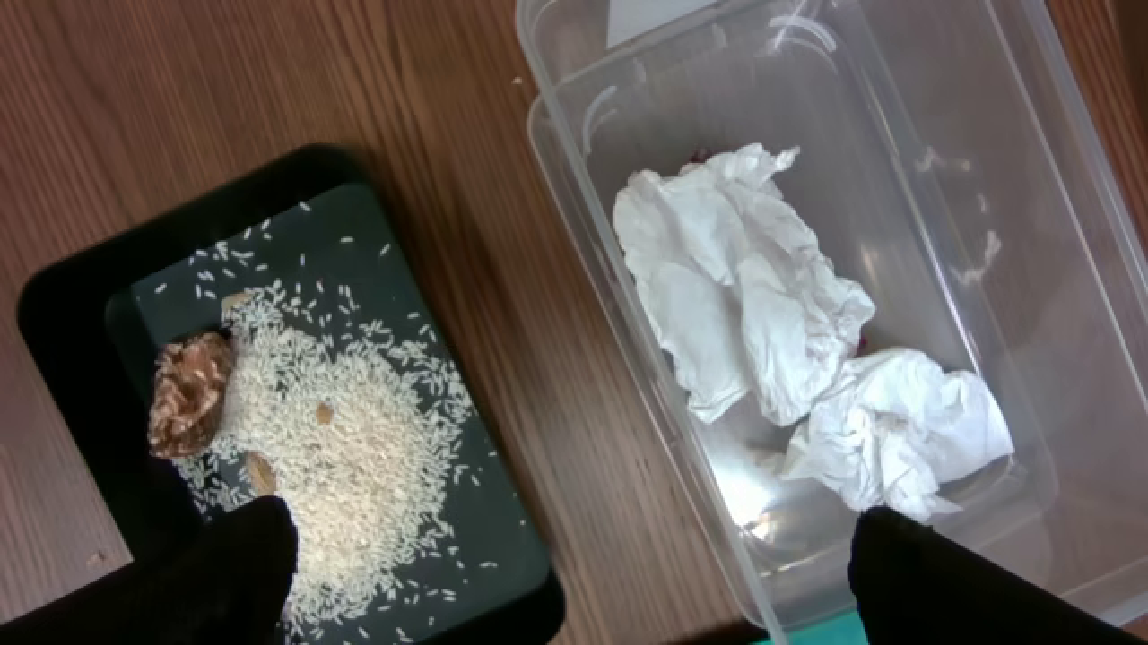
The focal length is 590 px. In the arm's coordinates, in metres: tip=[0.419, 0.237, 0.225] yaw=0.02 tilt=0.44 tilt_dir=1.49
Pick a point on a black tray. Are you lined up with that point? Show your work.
Black tray: at (97, 319)
Going straight down, the gripper lands at: (555, 376)
Gap right in the picture ≈ -0.246 m
Gap up in the picture ≈ 0.030 m
Picture right, in the arm's axes = (cos(yaw), sin(yaw)) = (cos(0.02), sin(0.02)) = (1.000, 0.020)
Picture up, in the arm's axes = (-sin(yaw), cos(yaw)) = (-0.020, 1.000)
Move = gap right × picture right + gap up × picture up = -0.246 × (1.000, 0.020) + 0.030 × (-0.020, 1.000) = (-0.247, 0.025) m
New position = tip + move = (0.419, 0.237) + (-0.247, 0.025) = (0.172, 0.262) m
Distance to move = √((-0.247)² + 0.025²) = 0.248 m
Lined up (within 0.02 m)? 0.248 ≥ 0.02, so no
